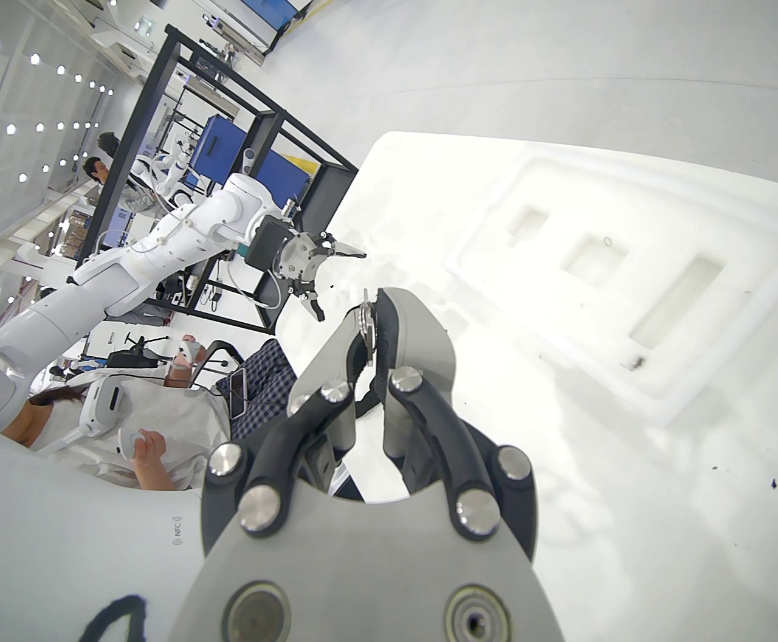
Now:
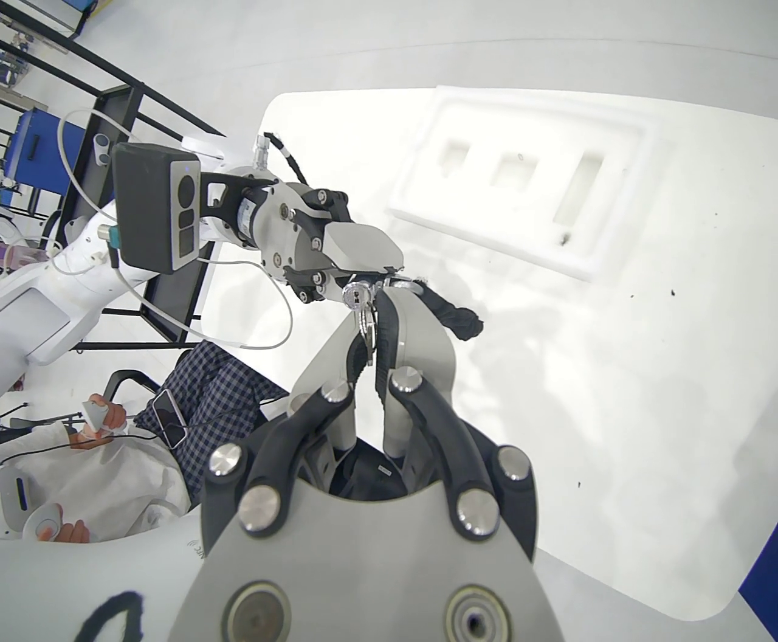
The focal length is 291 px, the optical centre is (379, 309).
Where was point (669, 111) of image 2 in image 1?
out of view
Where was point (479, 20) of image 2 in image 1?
[638, 55]
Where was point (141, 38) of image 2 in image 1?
[316, 60]
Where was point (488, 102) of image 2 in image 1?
[585, 168]
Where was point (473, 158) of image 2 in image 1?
[549, 231]
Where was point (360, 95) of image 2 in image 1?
[455, 142]
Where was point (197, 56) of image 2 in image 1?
[355, 81]
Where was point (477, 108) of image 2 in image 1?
[569, 173]
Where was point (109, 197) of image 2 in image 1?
hidden
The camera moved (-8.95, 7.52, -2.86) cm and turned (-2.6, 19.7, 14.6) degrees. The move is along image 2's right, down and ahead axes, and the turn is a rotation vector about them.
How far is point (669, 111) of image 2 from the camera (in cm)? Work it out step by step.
Same point in image 1: out of view, so can't triangulate
Depth by eye: about 33.0 cm
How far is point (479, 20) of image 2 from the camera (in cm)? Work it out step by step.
Same point in image 1: (638, 55)
Lens distortion: too large to triangulate
Depth by eye: about 106.7 cm
